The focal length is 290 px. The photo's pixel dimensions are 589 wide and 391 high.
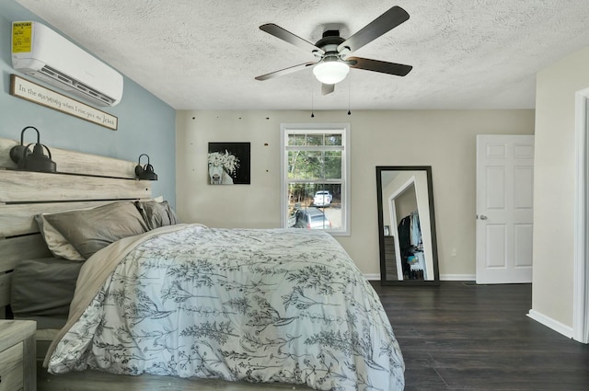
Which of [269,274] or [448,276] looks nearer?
[269,274]

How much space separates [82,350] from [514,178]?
4.91 metres

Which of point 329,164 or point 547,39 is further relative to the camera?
point 329,164

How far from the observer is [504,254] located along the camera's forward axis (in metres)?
3.96

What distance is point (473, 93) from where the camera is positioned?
3.47 meters

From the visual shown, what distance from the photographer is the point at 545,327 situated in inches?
106

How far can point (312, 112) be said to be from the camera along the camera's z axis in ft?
13.6

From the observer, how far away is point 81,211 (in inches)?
79.3

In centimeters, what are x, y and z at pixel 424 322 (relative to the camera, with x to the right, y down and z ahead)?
(124, 121, 277)

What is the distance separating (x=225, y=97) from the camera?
3.64m

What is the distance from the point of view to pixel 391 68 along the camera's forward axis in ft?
6.85

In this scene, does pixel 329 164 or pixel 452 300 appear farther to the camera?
pixel 329 164

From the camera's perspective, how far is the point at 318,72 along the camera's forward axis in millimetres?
2053

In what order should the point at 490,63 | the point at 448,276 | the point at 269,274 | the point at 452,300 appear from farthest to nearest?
the point at 448,276 > the point at 452,300 > the point at 490,63 > the point at 269,274

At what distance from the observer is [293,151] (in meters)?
4.27

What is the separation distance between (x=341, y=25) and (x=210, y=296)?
2.01m

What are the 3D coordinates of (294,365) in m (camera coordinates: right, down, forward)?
(0.00, 0.91, 1.56)

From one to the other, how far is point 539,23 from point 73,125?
11.7 feet

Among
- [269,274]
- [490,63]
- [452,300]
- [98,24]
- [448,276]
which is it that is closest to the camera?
[269,274]

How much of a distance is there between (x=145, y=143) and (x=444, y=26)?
3.14m

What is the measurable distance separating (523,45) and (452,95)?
1175mm

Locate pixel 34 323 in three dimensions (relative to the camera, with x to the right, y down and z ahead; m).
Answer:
(-1.28, 0.63, 1.43)

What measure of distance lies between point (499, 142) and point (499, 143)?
0.04 feet
